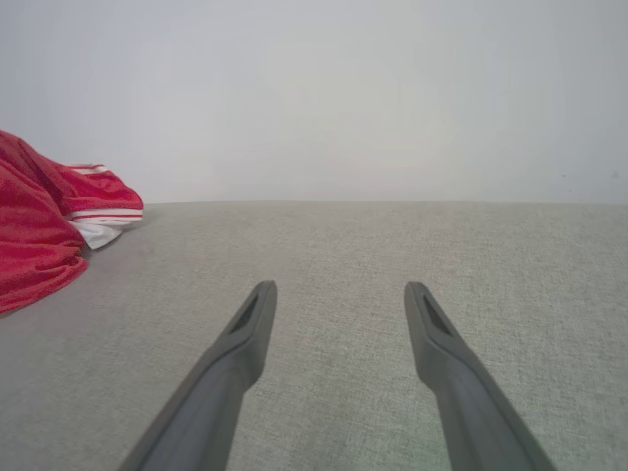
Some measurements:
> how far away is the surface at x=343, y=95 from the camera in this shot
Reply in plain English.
Somewhere near 49.7 cm.
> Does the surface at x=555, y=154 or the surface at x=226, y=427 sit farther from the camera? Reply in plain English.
Probably the surface at x=555, y=154.
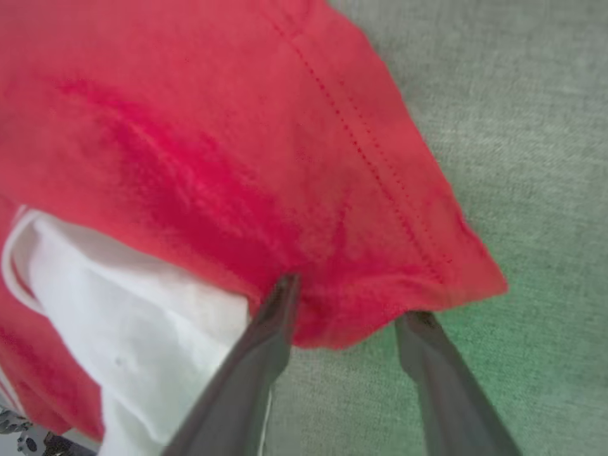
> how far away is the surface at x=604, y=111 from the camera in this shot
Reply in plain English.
Somewhere near 7.7 cm.
